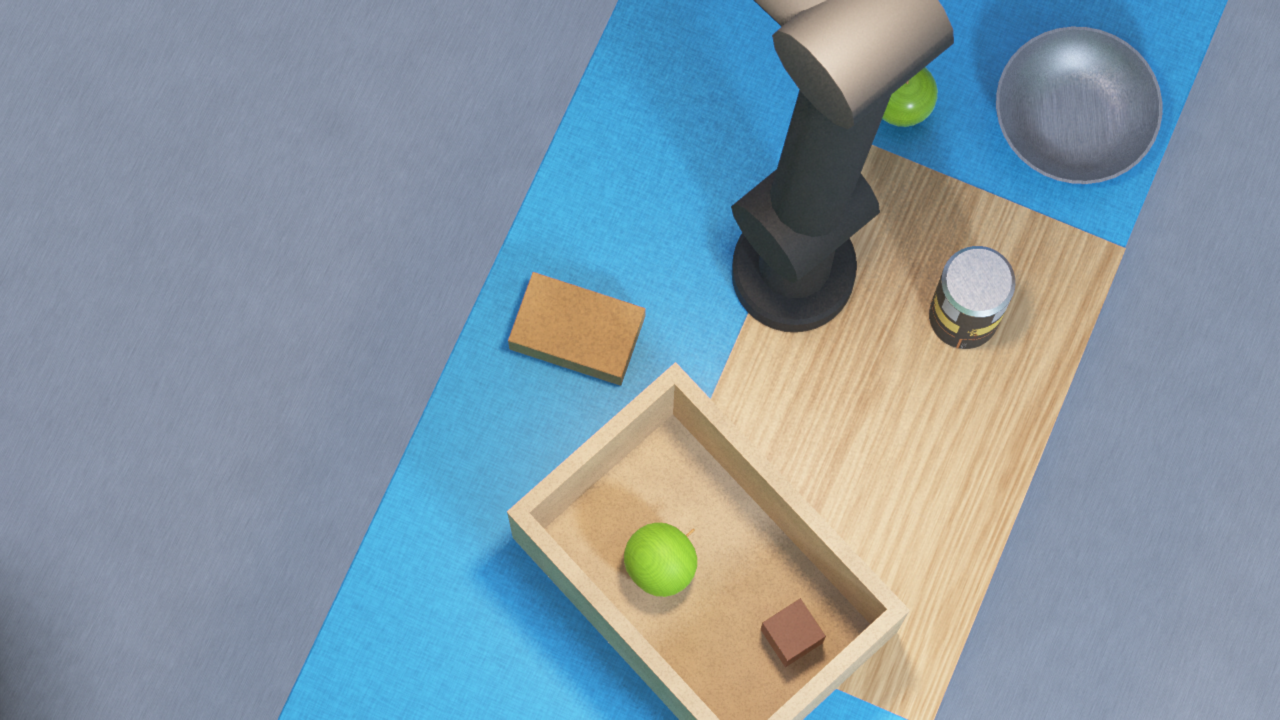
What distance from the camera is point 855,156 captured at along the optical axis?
2193mm

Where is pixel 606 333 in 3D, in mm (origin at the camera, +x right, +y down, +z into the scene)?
(-31, -24, 2603)

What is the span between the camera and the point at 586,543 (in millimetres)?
2583

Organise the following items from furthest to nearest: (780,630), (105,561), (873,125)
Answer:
1. (105,561)
2. (780,630)
3. (873,125)

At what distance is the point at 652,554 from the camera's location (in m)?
2.513

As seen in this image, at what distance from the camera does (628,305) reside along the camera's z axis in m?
2.609

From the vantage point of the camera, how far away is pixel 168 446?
3454 millimetres

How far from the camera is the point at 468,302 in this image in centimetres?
350.0

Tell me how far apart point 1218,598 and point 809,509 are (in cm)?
109.7

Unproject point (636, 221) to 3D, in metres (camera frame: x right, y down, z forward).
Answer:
(-0.003, -0.130, 2.665)

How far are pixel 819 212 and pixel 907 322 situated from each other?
12.91 inches

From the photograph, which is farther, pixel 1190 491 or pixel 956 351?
pixel 1190 491

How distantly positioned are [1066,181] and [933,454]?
284mm

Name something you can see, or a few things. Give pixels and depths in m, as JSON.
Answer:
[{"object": "box", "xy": [576, 328], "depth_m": 2.604}, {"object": "bowl", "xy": [1079, 105], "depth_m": 2.690}]

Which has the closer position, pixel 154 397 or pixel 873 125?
pixel 873 125

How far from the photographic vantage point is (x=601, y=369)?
102.13 inches

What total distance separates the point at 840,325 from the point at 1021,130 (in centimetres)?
25.7

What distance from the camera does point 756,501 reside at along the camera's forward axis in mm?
2586
